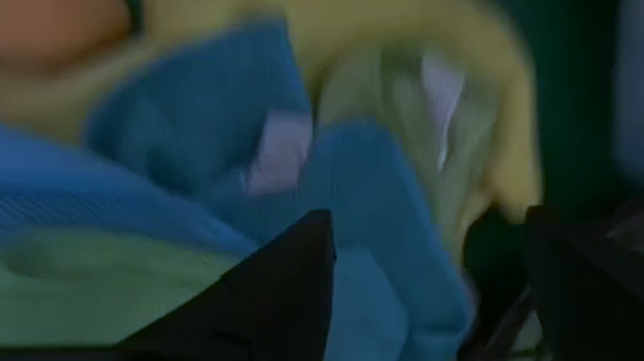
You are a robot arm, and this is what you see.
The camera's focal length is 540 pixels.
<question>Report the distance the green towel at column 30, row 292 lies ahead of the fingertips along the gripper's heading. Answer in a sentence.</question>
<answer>The green towel at column 30, row 292 lies ahead of the gripper tips, along the gripper axis, by 2.4 centimeters.</answer>
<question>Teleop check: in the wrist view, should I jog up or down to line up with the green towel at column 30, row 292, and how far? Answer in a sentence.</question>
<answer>The TCP, moving up or down in the tool frame to center on the green towel at column 30, row 292, needs to go 3.0 centimeters down.</answer>
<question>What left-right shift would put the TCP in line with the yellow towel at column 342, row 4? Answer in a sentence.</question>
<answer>The horizontal offset in the image from the tool tip to the yellow towel at column 342, row 4 is 2.4 centimeters to the left.</answer>
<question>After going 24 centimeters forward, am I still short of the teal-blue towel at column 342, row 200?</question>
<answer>no</answer>
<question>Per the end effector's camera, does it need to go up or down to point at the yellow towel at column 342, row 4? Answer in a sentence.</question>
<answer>The gripper, to aim squarely at the yellow towel at column 342, row 4, must move in the image up.</answer>
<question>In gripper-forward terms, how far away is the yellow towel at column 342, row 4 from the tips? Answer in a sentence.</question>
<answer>The forward offset of the yellow towel at column 342, row 4 from the gripper's fingertips along the gripper's pointing direction is 11.8 centimeters.</answer>
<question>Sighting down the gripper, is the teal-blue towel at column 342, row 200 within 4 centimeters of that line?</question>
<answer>no</answer>
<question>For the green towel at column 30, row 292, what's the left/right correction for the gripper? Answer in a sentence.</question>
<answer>In the left-right direction, the green towel at column 30, row 292 is displaced from the claw by 10.3 centimeters to the left.</answer>
